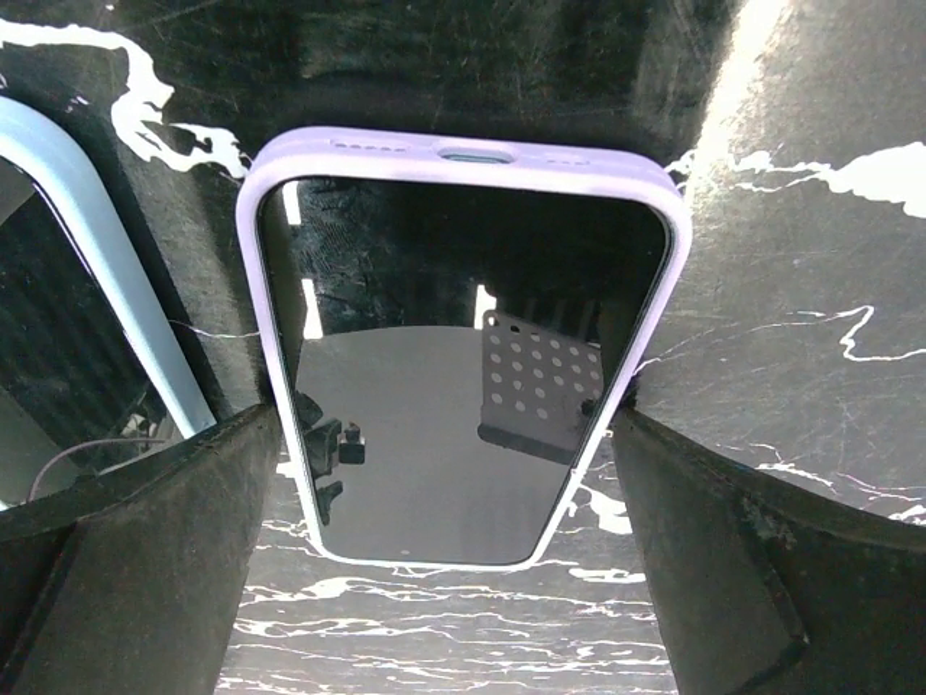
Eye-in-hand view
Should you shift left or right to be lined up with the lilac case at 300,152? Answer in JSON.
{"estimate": "left"}

